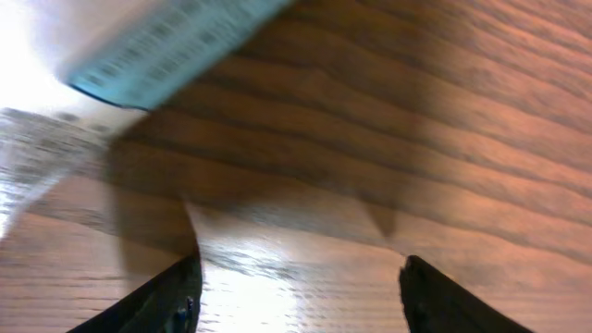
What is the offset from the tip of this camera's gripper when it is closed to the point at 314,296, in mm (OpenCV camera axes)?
(7, 14, 16)

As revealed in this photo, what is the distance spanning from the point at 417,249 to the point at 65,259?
11.8 centimetres

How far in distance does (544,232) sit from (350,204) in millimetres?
89

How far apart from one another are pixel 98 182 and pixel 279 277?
0.212ft

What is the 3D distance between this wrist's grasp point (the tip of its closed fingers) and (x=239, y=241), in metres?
0.021

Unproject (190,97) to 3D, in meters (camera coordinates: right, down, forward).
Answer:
(-0.030, -0.020, 0.084)

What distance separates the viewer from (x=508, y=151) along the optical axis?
11.0 centimetres

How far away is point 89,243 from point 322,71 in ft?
0.286

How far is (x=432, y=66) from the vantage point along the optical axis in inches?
3.76

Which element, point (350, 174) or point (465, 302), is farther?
point (350, 174)

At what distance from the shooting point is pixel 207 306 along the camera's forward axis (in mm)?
103

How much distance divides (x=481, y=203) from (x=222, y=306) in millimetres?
103

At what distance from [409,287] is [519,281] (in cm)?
7.7

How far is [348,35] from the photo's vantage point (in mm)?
88

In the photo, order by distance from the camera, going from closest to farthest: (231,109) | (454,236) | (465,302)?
1. (465,302)
2. (231,109)
3. (454,236)

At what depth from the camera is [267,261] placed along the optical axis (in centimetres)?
10.3

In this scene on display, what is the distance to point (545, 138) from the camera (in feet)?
0.365

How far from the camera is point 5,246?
0.086 meters

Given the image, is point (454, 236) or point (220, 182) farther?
point (454, 236)

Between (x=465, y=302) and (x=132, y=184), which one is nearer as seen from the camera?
(x=465, y=302)

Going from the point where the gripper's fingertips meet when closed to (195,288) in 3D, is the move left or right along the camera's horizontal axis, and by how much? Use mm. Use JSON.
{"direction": "left", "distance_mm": 30}

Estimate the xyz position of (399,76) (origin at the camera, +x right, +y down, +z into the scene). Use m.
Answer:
(0.032, -0.029, 0.094)

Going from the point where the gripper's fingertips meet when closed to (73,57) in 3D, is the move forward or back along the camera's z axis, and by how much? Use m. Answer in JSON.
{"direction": "back", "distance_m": 0.020}

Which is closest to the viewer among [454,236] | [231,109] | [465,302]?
[465,302]

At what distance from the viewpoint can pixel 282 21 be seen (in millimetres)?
84

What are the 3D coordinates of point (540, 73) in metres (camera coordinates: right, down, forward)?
(0.084, -0.033, 0.103)

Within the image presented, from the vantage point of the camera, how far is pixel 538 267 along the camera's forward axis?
12.9cm
